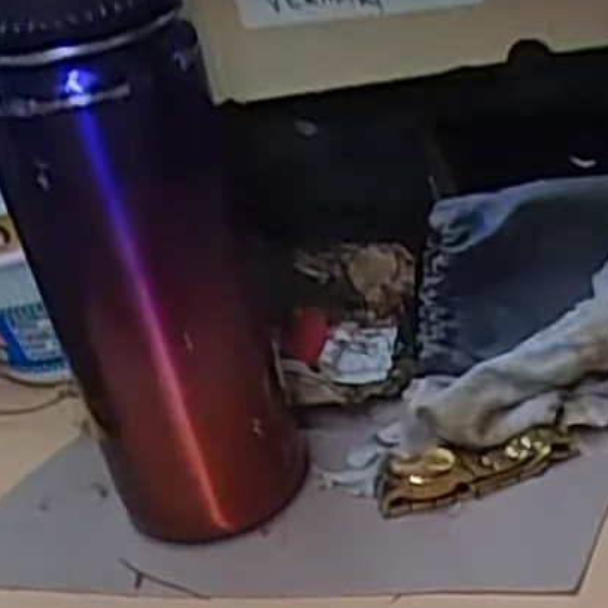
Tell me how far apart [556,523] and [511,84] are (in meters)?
0.194

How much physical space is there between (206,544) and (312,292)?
0.137 m

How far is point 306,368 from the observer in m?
0.473

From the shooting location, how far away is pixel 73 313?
0.398 m

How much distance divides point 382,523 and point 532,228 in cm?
12.7

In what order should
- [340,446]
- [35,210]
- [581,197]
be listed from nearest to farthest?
[35,210]
[581,197]
[340,446]

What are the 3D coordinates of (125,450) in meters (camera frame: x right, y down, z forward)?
(-0.066, 0.056, 0.427)

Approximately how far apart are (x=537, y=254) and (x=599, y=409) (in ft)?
0.216

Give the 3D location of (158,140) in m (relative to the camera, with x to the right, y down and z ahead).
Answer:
(-0.044, -0.050, 0.369)

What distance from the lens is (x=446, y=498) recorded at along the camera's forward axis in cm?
41.2

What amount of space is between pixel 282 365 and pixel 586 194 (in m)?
0.145

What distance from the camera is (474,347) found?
44.2 centimetres

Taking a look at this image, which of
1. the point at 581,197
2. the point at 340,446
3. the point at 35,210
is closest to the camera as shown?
the point at 35,210

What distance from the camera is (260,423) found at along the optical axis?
44.5 centimetres

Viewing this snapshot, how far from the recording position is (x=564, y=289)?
1.468ft

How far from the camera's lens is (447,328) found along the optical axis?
1.442 feet

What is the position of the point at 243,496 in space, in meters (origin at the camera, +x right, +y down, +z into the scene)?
(-0.023, 0.073, 0.425)

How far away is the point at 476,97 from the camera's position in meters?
0.489

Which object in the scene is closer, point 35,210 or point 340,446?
point 35,210

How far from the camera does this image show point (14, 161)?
363 millimetres

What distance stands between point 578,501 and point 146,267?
0.182 m
